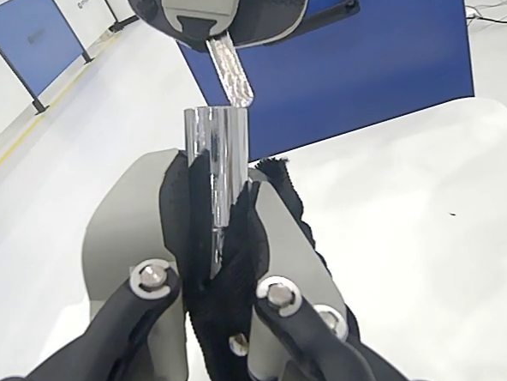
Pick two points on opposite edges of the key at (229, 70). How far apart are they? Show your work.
Real span ≈ 2.3 cm
Edge pixels: (217, 39), (245, 107)
Span in the image = √((245 − 217)² + (107 − 39)²) = 74 px
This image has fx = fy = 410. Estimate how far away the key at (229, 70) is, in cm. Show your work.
Distance = focal length × real span / span in the image = 410 × 2.3 / 74 = 12.7 cm
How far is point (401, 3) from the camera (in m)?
0.56
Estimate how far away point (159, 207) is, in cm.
10.7
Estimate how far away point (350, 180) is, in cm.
53.4
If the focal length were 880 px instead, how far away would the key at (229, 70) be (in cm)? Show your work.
Distance = focal length × real span / span in the image = 880 × 2.3 / 74 = 27.4 cm
